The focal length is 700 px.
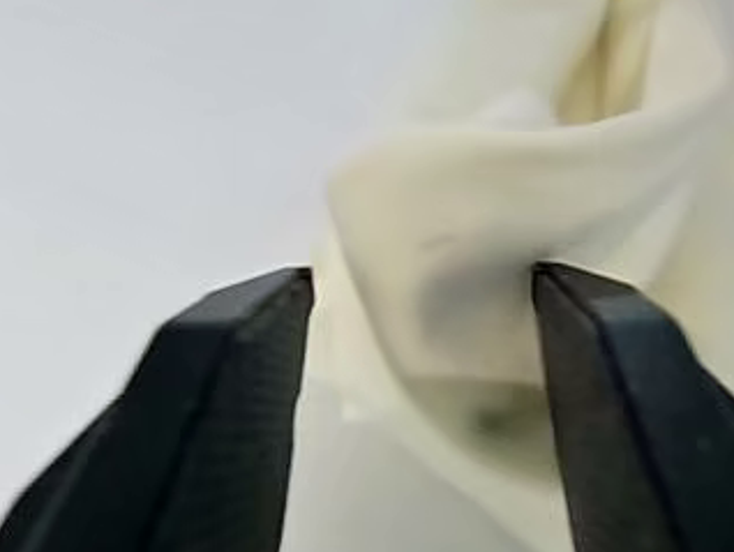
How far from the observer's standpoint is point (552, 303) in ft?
0.25

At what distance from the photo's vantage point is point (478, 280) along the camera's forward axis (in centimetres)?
9.0

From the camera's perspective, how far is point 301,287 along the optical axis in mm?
80

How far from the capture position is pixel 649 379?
0.06 metres

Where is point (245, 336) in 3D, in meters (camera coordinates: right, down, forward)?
(-0.012, 0.006, 0.075)

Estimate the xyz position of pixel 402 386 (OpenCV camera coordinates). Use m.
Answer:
(0.005, 0.016, 0.101)

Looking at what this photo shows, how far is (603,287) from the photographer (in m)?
0.08

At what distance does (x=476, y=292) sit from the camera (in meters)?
0.09

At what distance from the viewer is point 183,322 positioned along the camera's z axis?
0.08m

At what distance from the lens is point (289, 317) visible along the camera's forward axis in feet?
0.27

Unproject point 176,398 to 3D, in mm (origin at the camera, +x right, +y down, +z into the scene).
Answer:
(-17, 11, 67)

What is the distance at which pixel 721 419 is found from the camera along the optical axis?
5.9 cm
